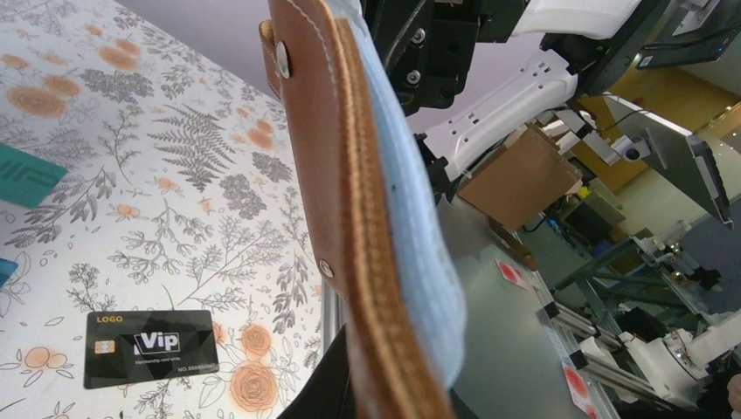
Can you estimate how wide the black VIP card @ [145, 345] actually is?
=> Close to 51 mm.
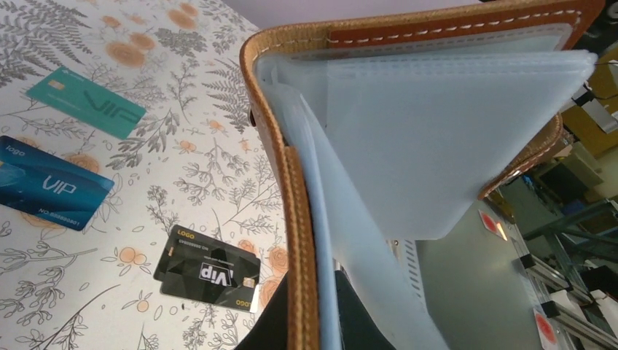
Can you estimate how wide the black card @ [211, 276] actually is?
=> Close to 56 mm.
